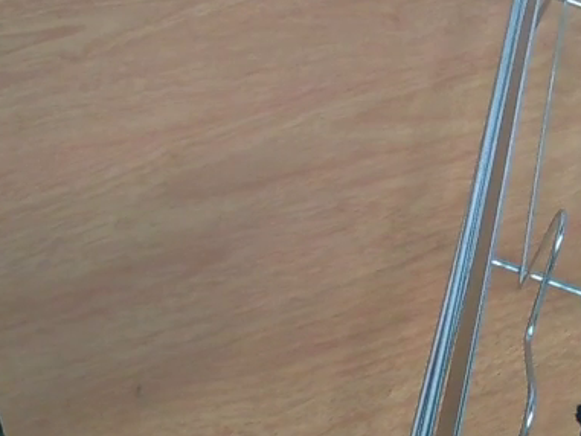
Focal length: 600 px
Find the distance between the spot at <69, 273> and the camera. Answer in a sentence. The depth is 10.3 inches.
Find the distance between the spot at <104, 247> and the camera. Answer in a sentence. The depth is 10.6 inches.
Find the distance between the spot at <351, 339> and the camera. Answer in a sentence. The depth is 10.4 inches.
Find the distance between the spot at <404, 252> and the camera. Answer in a sentence. The depth is 11.4 inches.
Find the distance between the spot at <368, 51> and the camera. Answer in a sentence. The depth is 13.8 inches.
Find the distance between the spot at <263, 163> and the camera. Answer in a sentence. The depth is 12.0 inches.
Give me the depth of the spot at <324, 99>. Answer in a sentence. The spot at <324, 99> sits about 13.0 inches away.
